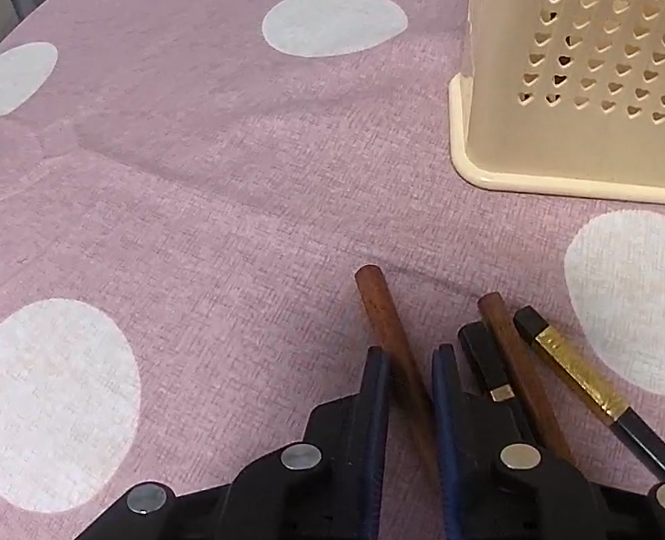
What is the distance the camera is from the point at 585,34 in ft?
0.351

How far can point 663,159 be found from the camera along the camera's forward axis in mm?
138

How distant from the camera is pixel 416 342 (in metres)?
0.135

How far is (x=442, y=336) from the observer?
0.135m

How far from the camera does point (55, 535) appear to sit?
0.367 ft

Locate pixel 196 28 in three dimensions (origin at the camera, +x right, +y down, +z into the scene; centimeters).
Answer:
(-7.2, -11.8, 22.6)

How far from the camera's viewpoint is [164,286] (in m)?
0.150

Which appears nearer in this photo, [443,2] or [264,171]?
[264,171]

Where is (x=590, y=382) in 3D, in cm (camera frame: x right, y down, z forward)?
(6.7, 3.1, 11.9)

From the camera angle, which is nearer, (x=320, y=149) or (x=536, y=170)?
(x=536, y=170)

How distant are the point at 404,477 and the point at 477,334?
0.043m

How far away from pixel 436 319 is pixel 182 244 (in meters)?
0.083

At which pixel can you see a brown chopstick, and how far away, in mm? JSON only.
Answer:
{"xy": [390, 331], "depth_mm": 133}

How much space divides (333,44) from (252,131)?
0.207 feet

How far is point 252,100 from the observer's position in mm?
192

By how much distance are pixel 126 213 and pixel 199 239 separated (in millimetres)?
33

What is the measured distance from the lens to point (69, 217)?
0.551 feet
